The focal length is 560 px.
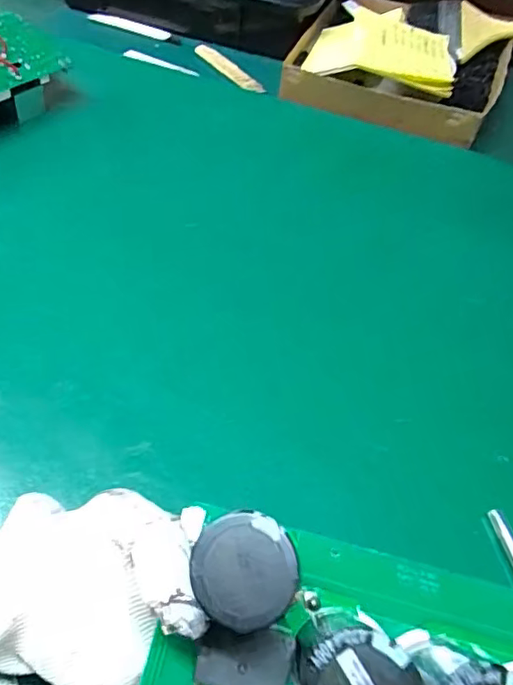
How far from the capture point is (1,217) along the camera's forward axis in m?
0.575

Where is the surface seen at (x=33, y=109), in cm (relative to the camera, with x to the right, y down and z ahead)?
(-23.7, -24.7, 56.3)

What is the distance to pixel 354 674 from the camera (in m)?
0.169

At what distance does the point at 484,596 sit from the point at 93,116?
0.574 meters

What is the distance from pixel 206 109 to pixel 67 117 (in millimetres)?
153

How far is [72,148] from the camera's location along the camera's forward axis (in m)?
0.590

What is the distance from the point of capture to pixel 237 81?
25.59 inches

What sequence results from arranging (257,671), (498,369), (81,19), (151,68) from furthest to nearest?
(81,19)
(151,68)
(498,369)
(257,671)

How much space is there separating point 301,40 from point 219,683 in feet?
2.091

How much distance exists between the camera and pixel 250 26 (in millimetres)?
688

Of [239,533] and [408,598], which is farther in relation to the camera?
[408,598]

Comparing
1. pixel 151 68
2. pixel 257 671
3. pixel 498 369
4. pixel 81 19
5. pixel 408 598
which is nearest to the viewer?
pixel 257 671

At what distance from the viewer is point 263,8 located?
0.658m

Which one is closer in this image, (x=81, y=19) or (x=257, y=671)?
(x=257, y=671)

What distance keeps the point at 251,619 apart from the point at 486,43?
710mm

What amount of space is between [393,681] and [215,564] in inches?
2.35

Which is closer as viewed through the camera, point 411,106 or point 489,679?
point 489,679

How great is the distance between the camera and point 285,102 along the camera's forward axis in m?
0.609

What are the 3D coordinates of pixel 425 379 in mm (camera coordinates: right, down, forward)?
(173, 37, 592)

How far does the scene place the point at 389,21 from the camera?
1.965 feet

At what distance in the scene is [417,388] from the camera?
596 millimetres

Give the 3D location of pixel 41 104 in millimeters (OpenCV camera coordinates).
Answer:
(-229, -253, 565)
